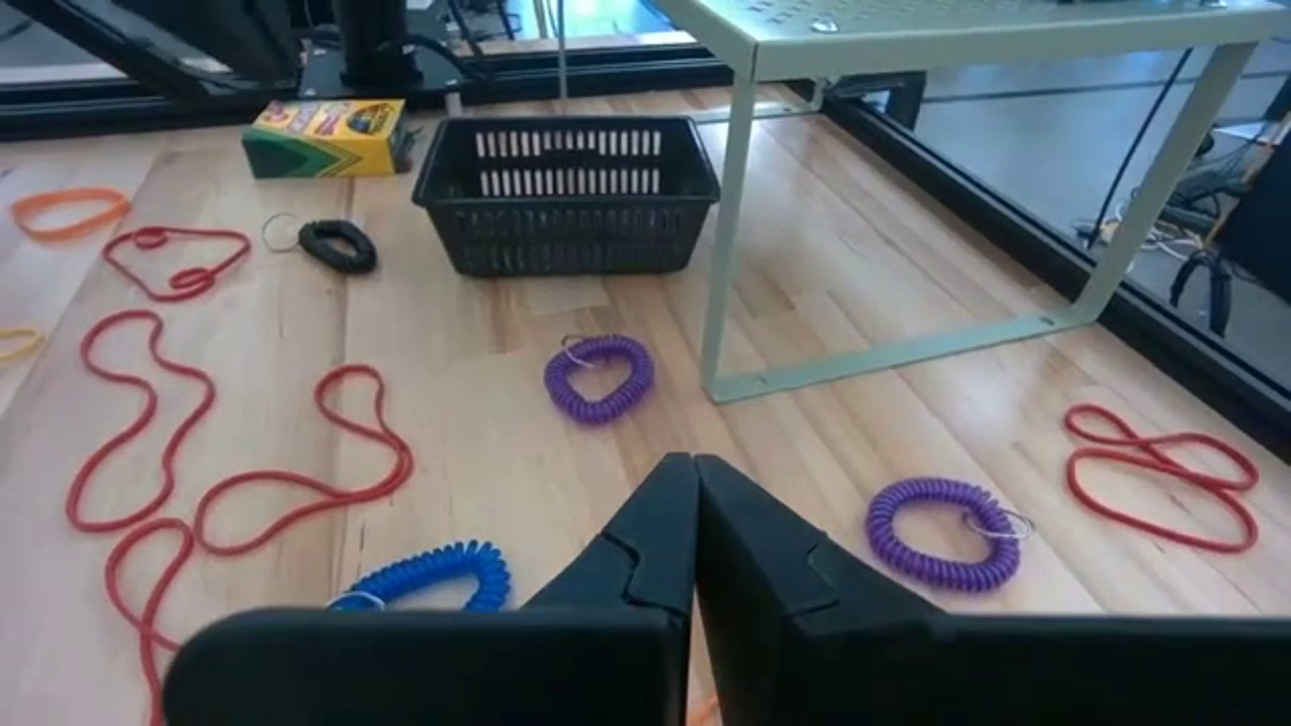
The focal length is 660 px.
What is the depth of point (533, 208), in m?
0.330
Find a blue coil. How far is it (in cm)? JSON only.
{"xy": [464, 557], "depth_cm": 22.6}
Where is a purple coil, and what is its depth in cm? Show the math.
Pixel: (608, 345)
Opposite edges: (554, 404), (645, 352)
Size in the image = √((645 - 554)² + (404 - 352)²) = 105 px
Physical size ≈ 5.0 cm
Depth = focal length × physical size / size in the image = 660 × 5.0 / 105 = 31.4 cm
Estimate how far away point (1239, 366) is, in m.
0.300
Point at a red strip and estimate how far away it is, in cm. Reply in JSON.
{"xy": [1154, 460], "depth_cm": 27.7}
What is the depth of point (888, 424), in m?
0.290
